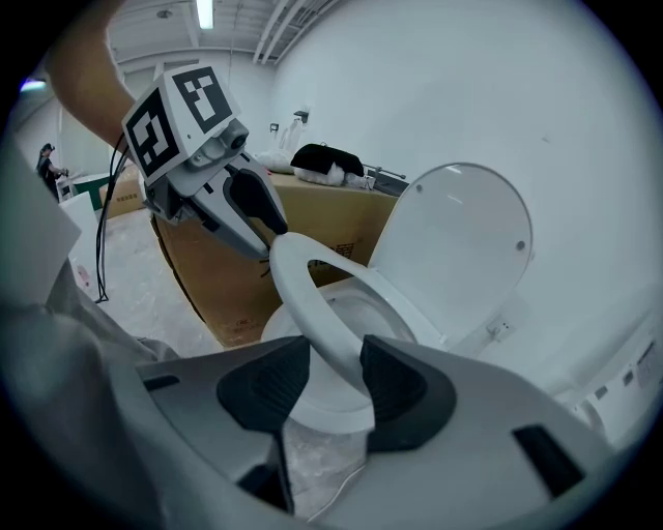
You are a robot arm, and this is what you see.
If I'm looking through this camera, how far away is the surface at (364, 154), in cm? A rough figure will do.
77 cm
From this vantage point, how far off is the surface at (374, 204), in cm? A rough figure will do.
52 cm
Tell me how far into the scene the surface at (400, 162) sits, measured from the camera. Answer in cm. A rough figure will do.
61 cm
Estimate, in the real 3D scene, the distance from the surface at (279, 238) to the surface at (202, 291). Answer in cm. A rough figure will do.
38 cm
How far is the surface at (405, 332) from me, looking through this camera, in cm? A rough figure will do.
41 cm
Could you figure out which of the surface at (279, 238) and the surface at (202, 291) is farther away?
the surface at (202, 291)
What is the depth value of the surface at (407, 287), in cm? A rough figure will do.
43 cm
